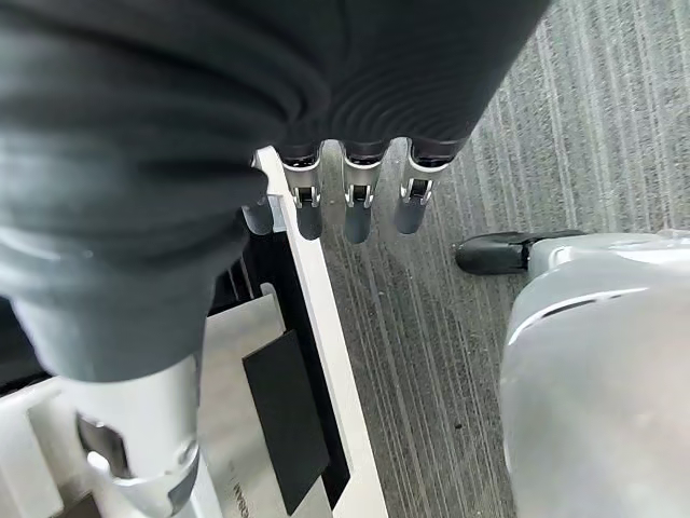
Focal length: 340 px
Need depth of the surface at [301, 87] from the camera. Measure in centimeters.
The surface at [301, 87] sits about 6.2 cm away.
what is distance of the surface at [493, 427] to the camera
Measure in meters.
0.643 m or so.
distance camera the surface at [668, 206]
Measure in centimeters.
It's 47.9 cm away.
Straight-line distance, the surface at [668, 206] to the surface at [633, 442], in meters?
My estimate is 0.517 m.
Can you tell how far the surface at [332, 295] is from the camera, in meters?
The camera is 0.719 m from the surface at [332, 295].
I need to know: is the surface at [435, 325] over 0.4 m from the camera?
yes
